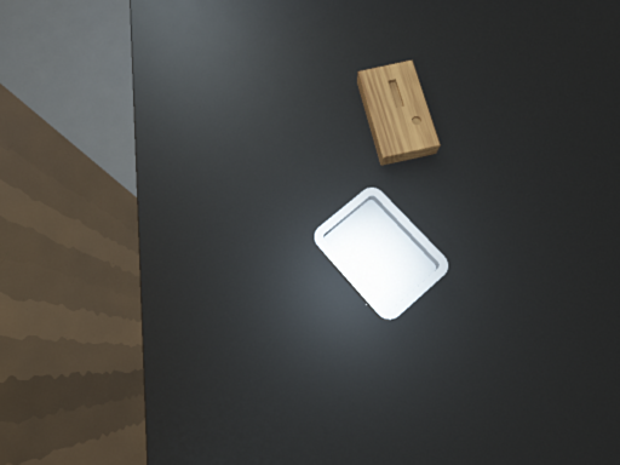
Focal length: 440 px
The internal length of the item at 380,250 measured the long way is 8 centimeters.
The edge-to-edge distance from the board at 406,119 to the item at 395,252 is 3 centimeters.
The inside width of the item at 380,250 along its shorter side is 5 centimeters.
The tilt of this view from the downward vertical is 16 degrees.
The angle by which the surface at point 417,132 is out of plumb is 90 degrees.
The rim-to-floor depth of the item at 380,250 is 1 centimeter.
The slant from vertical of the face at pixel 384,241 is 90 degrees.
